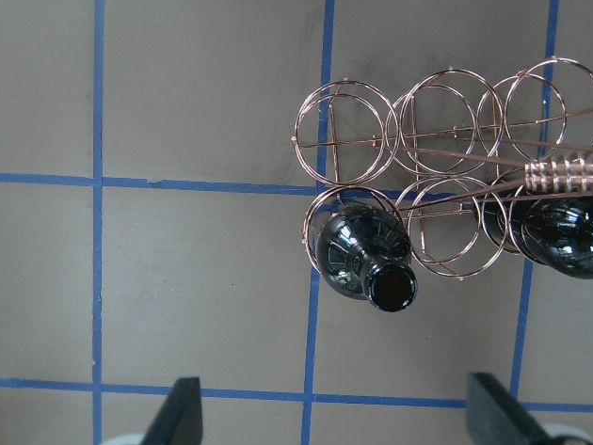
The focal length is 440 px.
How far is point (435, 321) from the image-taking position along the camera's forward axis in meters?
0.49

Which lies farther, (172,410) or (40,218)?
(40,218)

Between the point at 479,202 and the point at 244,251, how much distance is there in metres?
0.26

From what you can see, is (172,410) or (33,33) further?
(33,33)

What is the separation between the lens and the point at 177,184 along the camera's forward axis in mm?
480

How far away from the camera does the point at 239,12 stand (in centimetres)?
45.7

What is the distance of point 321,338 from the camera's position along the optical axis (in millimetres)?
498

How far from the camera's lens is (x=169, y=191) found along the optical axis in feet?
1.58

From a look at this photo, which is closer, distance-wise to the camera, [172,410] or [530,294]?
[172,410]

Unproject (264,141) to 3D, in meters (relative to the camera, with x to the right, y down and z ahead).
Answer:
(-0.034, -0.088, 0.473)

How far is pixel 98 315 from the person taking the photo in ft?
1.63

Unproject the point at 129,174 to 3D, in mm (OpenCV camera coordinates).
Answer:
(-183, -53, 479)

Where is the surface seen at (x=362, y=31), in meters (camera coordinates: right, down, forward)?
(0.070, -0.203, 0.459)

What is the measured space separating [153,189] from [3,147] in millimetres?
170

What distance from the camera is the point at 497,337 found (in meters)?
0.49

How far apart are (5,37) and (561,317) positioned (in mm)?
686

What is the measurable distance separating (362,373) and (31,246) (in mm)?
401

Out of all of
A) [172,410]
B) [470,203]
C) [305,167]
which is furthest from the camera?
[470,203]

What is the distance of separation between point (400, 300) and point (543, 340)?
0.36 m

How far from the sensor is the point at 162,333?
499mm

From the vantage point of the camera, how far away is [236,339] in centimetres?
49.9

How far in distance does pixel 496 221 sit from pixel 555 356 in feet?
0.66

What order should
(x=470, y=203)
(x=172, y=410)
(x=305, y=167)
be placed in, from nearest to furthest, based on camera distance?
(x=172, y=410)
(x=305, y=167)
(x=470, y=203)
